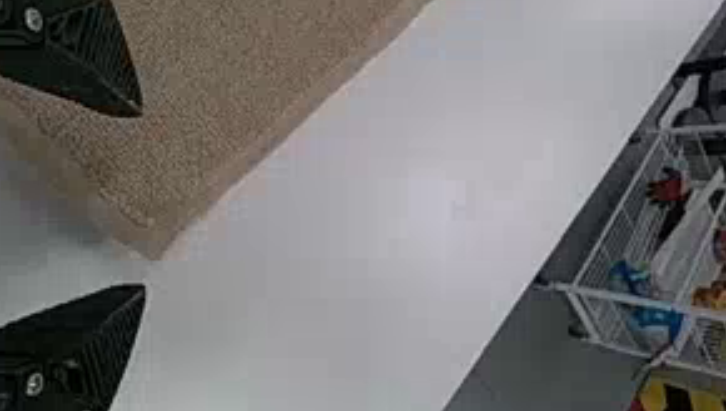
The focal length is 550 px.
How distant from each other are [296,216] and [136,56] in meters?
0.10

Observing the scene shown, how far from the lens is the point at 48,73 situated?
149 mm

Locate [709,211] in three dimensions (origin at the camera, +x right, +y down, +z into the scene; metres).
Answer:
(1.253, 0.022, 2.013)

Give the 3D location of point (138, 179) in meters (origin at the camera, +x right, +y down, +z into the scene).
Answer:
(-0.088, -0.010, 0.209)

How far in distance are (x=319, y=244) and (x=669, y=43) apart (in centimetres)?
35.7

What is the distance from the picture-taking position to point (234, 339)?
23.6 cm

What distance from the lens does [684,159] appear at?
1928mm

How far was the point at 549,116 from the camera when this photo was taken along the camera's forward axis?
1.171 feet

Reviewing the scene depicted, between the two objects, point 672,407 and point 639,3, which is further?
point 672,407

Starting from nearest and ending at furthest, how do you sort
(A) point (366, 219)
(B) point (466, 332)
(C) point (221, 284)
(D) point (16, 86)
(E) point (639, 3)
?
1. (D) point (16, 86)
2. (C) point (221, 284)
3. (A) point (366, 219)
4. (B) point (466, 332)
5. (E) point (639, 3)

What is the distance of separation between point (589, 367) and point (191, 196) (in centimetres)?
186.6

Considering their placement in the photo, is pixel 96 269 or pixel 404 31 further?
pixel 404 31

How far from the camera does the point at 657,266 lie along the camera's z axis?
181.4 centimetres

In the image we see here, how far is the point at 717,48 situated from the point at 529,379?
5.200ft

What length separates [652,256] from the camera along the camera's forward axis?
1.78 m

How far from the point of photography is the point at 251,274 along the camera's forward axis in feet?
0.79

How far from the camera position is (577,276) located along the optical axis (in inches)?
67.74
